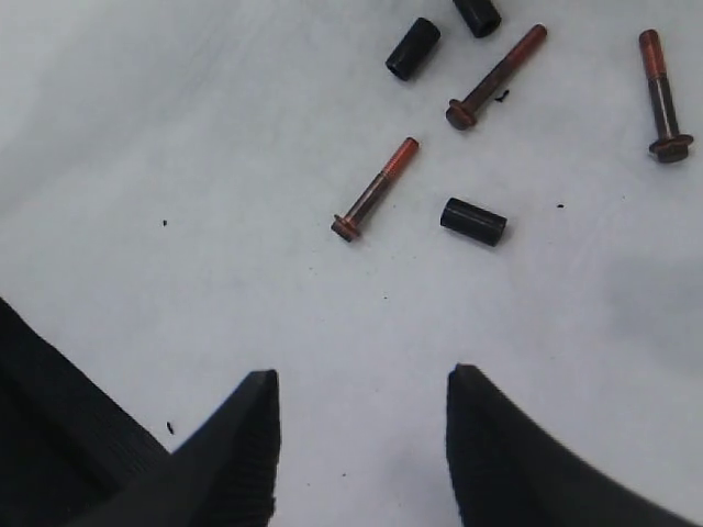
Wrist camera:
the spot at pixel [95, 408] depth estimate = 381 millimeters
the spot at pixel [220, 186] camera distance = 375 millimeters
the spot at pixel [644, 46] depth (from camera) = 307 millimeters
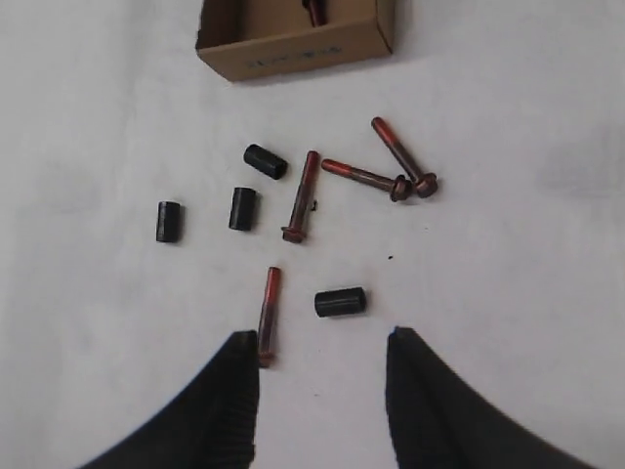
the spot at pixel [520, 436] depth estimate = 74 millimeters
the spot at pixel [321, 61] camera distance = 396 millimeters
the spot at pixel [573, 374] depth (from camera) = 295 millimeters
